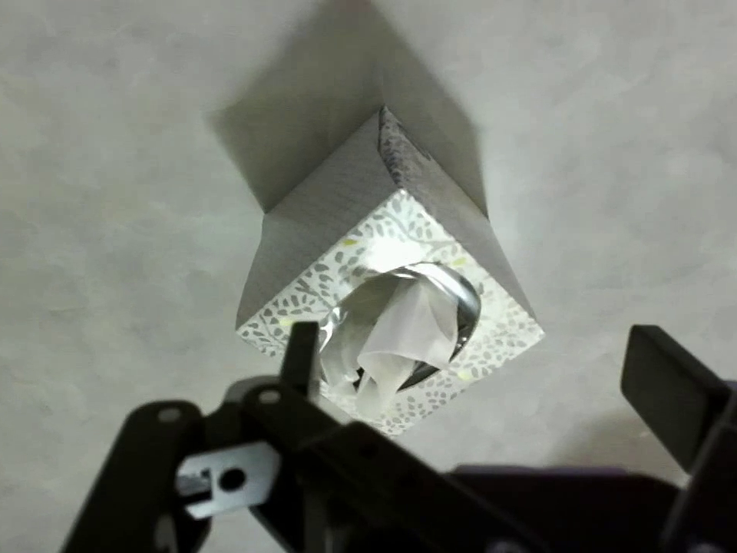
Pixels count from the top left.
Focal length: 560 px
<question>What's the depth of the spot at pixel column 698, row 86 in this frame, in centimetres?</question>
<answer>About 34 centimetres.</answer>
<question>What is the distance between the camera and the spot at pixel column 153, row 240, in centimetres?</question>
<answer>About 40 centimetres.</answer>
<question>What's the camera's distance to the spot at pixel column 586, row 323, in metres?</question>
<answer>About 0.44 metres.</answer>
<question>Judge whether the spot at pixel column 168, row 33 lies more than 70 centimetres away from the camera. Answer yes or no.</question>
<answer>No.</answer>
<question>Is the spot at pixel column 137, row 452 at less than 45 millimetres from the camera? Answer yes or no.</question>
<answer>No.</answer>
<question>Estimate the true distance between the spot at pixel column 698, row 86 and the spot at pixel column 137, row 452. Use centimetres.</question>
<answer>About 38 centimetres.</answer>
